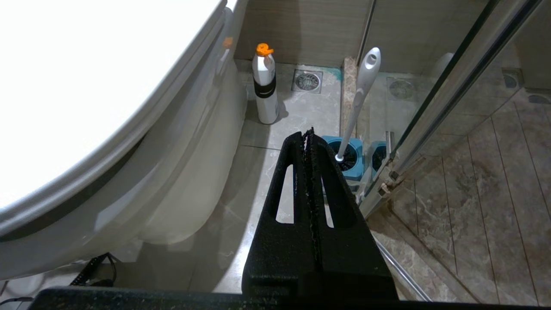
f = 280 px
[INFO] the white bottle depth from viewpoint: 65.6 centimetres
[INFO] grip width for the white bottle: 5.4 centimetres
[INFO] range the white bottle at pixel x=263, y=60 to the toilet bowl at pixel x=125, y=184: 44.0 centimetres
